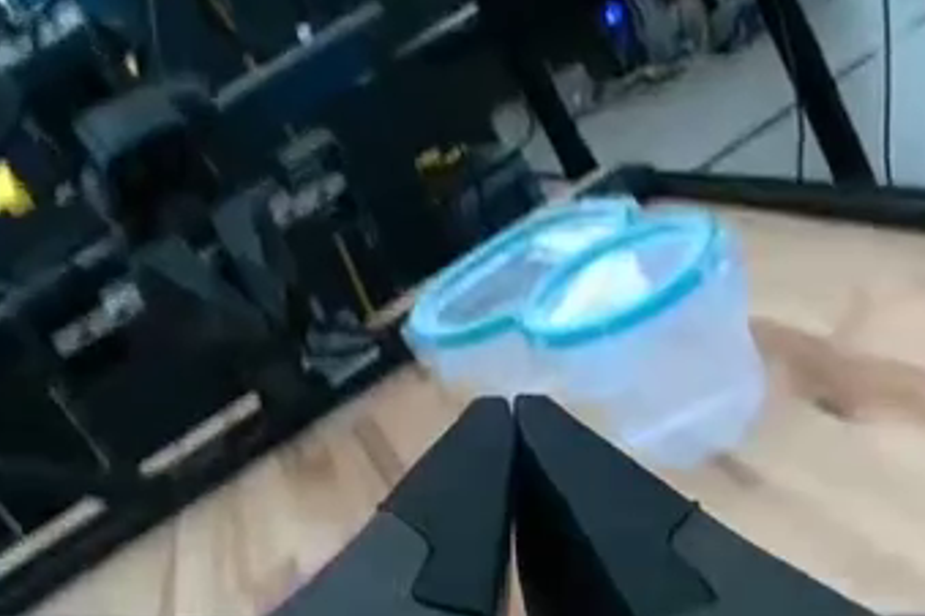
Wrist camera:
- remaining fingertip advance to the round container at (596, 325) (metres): 0.263
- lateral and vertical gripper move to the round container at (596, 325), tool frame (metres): 0.064 to the right / 0.097 down
